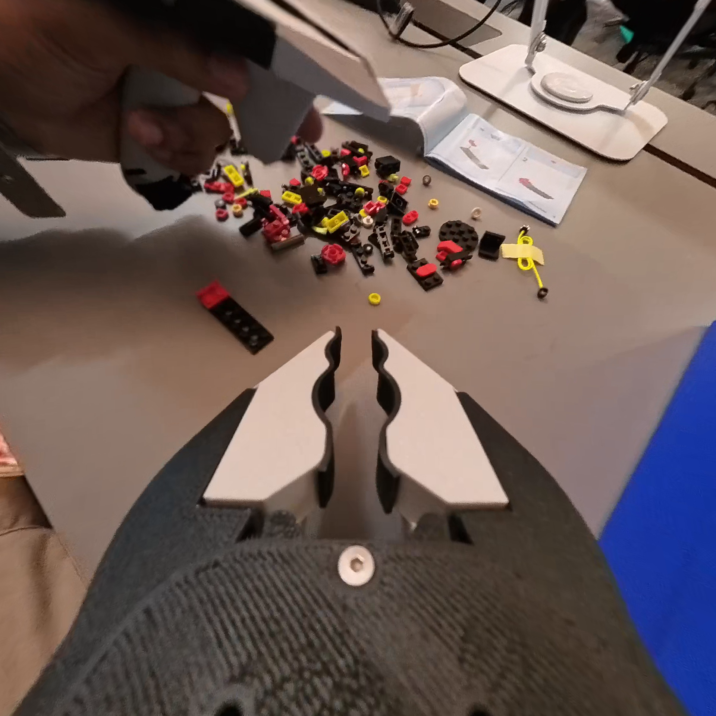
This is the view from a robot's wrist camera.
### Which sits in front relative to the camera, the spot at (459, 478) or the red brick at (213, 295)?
The spot at (459, 478) is closer.

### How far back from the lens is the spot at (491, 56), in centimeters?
I'd say 39.4 cm.

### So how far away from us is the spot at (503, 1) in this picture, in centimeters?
It's 200.1 cm away.

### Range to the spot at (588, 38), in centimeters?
Depth: 238.6 cm.

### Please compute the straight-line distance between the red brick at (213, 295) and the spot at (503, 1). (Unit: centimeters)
Roughly 314.1 cm.

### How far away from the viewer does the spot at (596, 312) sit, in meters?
The camera is 0.222 m from the spot at (596, 312).

